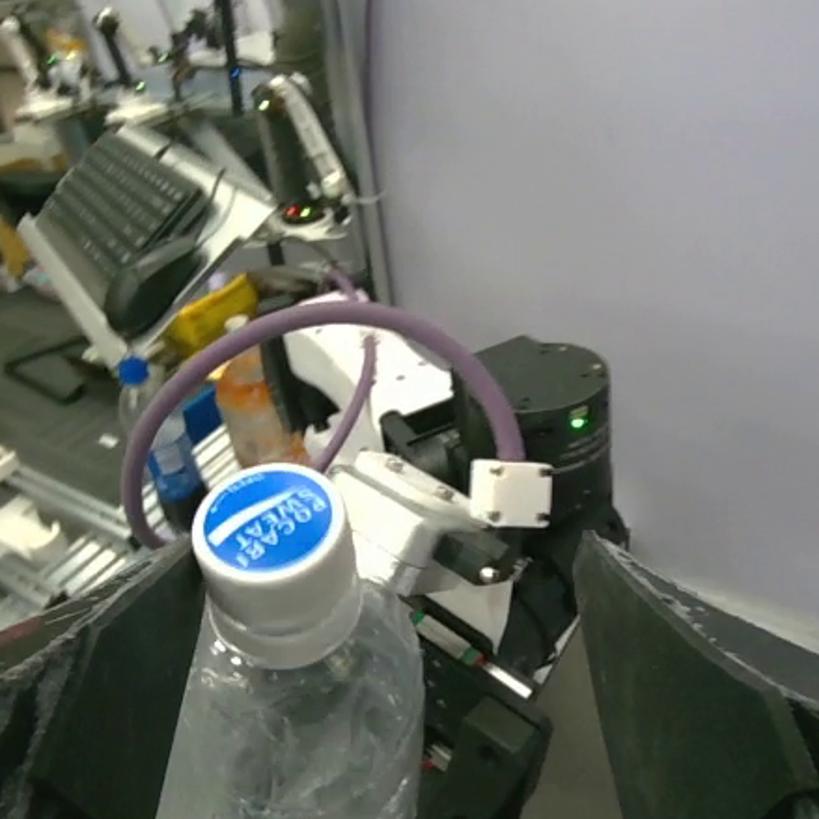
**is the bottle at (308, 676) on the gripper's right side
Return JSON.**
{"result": false}

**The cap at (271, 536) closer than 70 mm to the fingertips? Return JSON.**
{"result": true}

